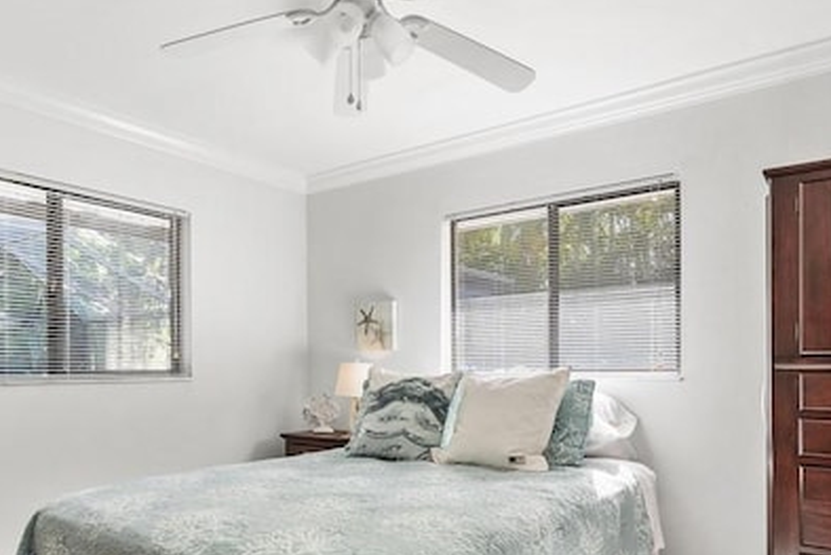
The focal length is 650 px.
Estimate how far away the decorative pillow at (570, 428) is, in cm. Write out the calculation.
Edge pixels: (583, 379), (561, 466)
Actual span ~ 38.9 cm
Span in the image = sqrt((583 - 561)**2 + (466 - 379)**2) = 90 px
Depth = focal length * actual span / span in the image = 650 * 38.9 / 90 = 280.9 cm
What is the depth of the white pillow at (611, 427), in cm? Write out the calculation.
Edge pixels: (599, 387), (599, 458)
Actual span ~ 33.1 cm
Span in the image = 458 - 387 = 71 px
Depth = focal length * actual span / span in the image = 650 * 33.1 / 71 = 303.0 cm
